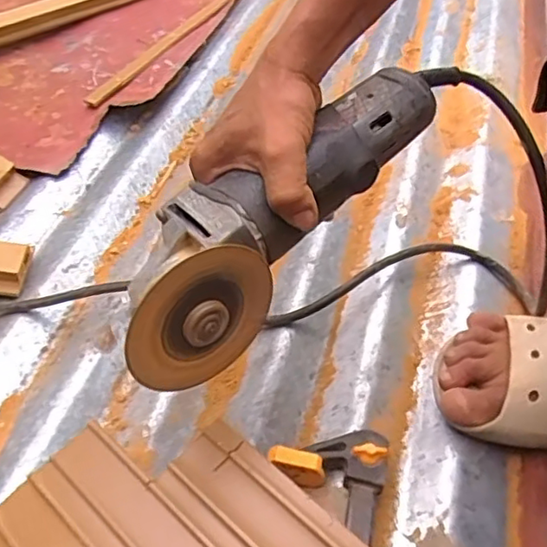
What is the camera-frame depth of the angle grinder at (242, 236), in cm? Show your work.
Opposite edges: (394, 68), (138, 384)
Physical size across the line of sight ≈ 26.7 cm
Apparent size = √((394 − 138)² + (384 − 68)²) = 407 px
Focal length ≈ 600 px
Depth = focal length × physical size ÷ apparent size = 600 × 26.7 ÷ 407 = 39.4 cm
